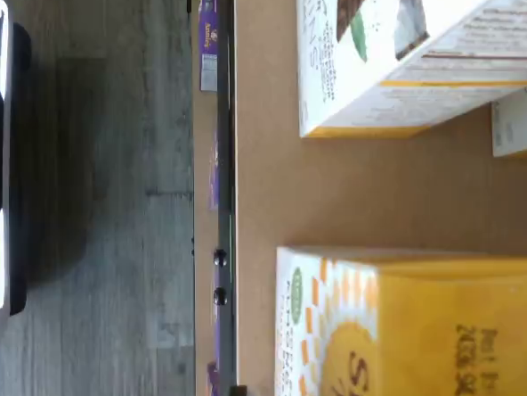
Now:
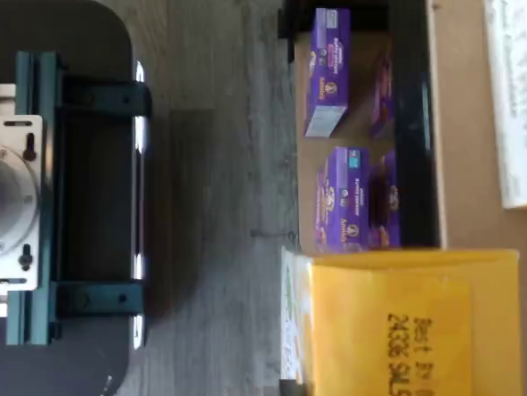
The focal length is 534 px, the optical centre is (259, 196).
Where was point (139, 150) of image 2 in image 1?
[1, 95]
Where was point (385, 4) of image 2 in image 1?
out of view
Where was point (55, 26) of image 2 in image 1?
out of view
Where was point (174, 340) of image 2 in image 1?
[60, 303]
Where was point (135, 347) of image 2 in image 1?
out of view
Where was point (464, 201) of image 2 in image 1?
[258, 129]
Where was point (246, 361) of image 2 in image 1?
[138, 323]
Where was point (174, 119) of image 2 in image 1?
[62, 67]
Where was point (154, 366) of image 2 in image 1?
[39, 330]
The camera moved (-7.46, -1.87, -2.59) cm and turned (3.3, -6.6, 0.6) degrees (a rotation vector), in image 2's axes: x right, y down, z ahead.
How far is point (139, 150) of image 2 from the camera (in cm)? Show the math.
Same point in image 1: (1, 95)
Lens distortion: small
Without the rotation = (1, 95) rotated by (-3.3, 6.6, -0.6) degrees = (74, 133)
Disparity in x = 74 - 139 = -65 px
Pixels from centre = 74 - 259 = -185 px
Depth = (focal length · move right - pixels from centre · move ahead) / disparity = (534 · (-7.46) - (-185) · (-2.59)) / (-65) = (-3983.64 - 479.15) / (-65) = -4462.79 / (-65) = 68.7 cm
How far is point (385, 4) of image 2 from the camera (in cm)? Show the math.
Same point in image 1: out of view, so can't triangulate
Estimated depth ≈ 90.3 cm
